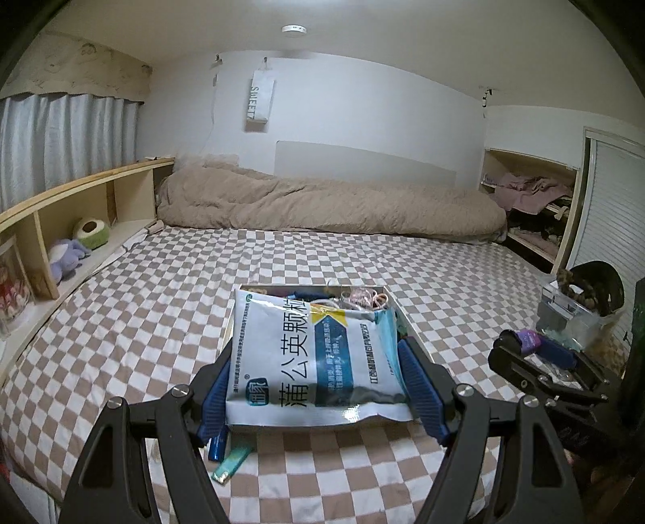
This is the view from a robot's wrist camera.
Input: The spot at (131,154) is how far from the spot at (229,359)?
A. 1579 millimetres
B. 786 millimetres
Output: A.
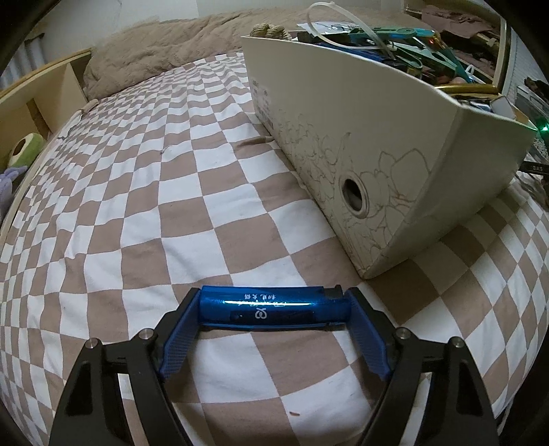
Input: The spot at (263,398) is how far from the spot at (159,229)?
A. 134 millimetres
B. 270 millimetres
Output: A.
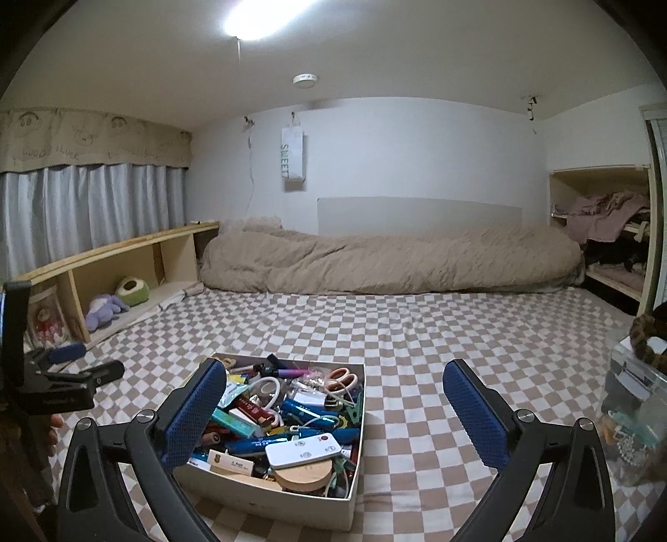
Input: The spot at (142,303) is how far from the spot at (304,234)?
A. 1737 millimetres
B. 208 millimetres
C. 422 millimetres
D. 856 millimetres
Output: D.
